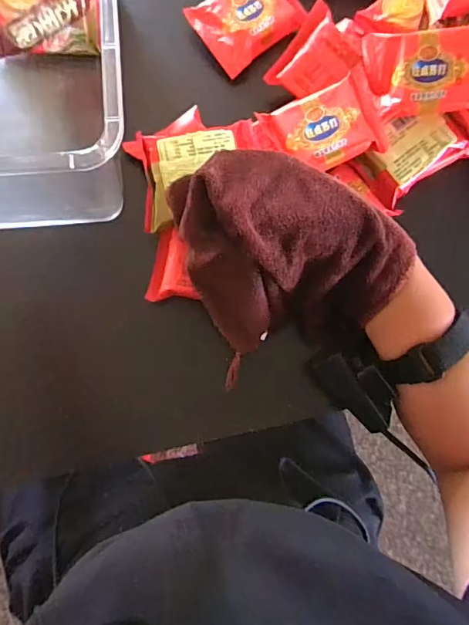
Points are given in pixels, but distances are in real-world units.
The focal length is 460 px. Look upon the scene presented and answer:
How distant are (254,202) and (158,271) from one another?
12.4 cm

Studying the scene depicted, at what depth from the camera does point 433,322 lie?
32.0cm

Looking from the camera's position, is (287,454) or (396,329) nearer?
(396,329)

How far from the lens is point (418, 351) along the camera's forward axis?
32.6cm

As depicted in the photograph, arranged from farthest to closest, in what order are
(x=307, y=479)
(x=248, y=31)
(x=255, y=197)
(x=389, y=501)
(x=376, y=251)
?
(x=389, y=501), (x=307, y=479), (x=248, y=31), (x=376, y=251), (x=255, y=197)

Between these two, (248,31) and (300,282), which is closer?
(300,282)

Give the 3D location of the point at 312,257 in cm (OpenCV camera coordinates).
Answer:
(5.1, -3.7, 30.7)

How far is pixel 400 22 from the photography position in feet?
1.249

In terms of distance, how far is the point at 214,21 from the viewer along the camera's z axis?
411mm

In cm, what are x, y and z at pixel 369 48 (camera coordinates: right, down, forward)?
(10.9, -21.3, 37.4)

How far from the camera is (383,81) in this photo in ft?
1.227

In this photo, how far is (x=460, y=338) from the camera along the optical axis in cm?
32.5

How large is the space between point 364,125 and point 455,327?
0.556 feet

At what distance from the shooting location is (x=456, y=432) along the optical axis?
1.113 feet

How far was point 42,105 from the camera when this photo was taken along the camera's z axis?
1.357 feet

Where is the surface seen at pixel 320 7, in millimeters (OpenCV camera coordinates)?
(71, -250, 381)

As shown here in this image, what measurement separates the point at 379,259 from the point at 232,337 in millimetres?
125

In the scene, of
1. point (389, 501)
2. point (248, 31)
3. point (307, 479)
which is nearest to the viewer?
point (248, 31)

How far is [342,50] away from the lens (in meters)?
0.383

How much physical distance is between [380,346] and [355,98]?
0.196 metres

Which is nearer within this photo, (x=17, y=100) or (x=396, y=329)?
(x=396, y=329)

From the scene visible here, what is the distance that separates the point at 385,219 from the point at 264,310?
10.5 centimetres

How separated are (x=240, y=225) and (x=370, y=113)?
0.595 feet
